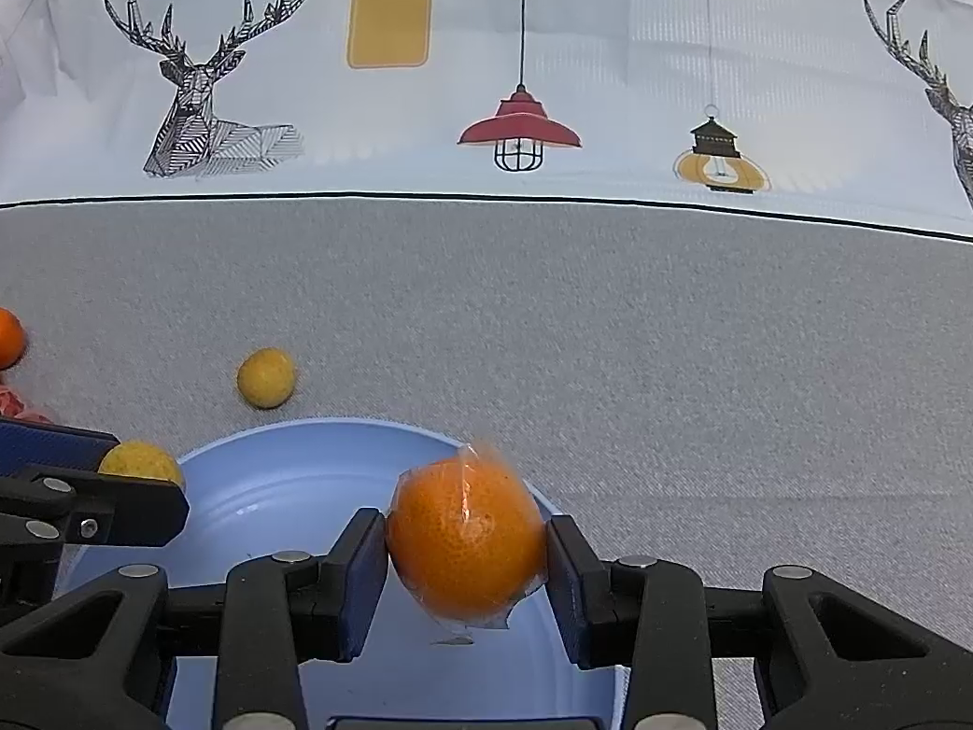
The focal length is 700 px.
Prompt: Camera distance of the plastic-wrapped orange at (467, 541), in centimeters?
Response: 13.3

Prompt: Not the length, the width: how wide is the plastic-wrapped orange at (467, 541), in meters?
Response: 0.032

